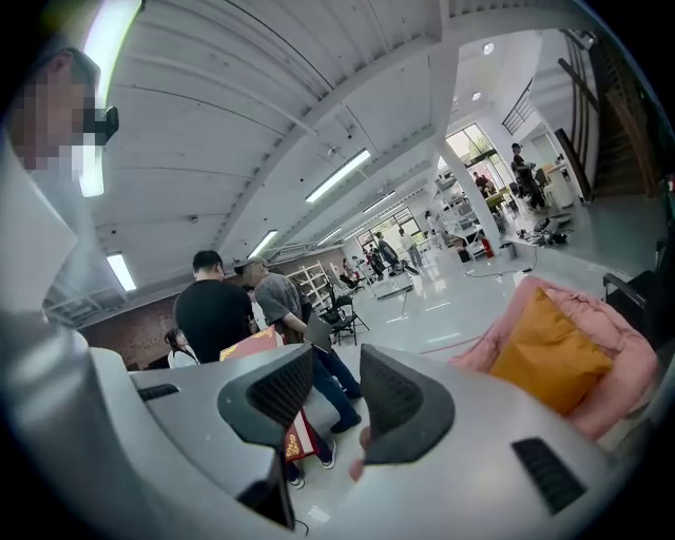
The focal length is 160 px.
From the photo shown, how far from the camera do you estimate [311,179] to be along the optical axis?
8.561 ft

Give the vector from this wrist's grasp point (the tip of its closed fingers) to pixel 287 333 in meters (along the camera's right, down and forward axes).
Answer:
(-0.361, 0.455, 0.965)

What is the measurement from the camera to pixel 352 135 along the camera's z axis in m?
1.939

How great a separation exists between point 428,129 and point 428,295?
326.6 centimetres

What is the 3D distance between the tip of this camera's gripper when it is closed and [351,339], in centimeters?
302.8

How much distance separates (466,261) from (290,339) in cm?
406.9

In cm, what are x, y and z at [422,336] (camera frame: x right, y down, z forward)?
(110.0, 94.8, 181.4)

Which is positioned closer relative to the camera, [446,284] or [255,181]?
[255,181]

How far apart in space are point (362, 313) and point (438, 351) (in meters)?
2.487

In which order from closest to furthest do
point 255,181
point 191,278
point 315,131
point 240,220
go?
point 315,131
point 255,181
point 240,220
point 191,278

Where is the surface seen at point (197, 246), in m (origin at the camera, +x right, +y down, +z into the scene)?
(-2.693, -0.346, 2.449)

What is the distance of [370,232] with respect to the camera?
4437 mm

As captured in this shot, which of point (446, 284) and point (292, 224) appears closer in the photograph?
point (446, 284)

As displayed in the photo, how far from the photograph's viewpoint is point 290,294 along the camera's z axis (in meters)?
1.146

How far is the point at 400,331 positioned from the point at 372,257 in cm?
226.9

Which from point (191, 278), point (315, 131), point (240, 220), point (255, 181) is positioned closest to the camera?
point (315, 131)

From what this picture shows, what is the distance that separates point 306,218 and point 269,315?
10.993 ft

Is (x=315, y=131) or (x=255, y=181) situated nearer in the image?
(x=315, y=131)

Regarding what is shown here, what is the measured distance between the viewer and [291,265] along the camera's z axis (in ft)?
15.800

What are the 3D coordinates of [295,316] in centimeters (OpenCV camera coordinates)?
(-29.9, 37.5, 107.5)

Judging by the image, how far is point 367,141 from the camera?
220.2 cm

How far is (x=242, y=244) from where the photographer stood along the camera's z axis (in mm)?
3490

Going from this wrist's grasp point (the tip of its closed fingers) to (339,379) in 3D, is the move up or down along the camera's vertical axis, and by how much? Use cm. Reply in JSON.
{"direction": "down", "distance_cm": 102.3}

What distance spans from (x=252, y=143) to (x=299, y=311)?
1.802 metres

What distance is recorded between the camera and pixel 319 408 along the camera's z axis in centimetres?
137.7

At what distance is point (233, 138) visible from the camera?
116.8 centimetres

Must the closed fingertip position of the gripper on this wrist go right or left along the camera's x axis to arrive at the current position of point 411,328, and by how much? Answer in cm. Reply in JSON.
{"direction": "right", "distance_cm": 110.3}
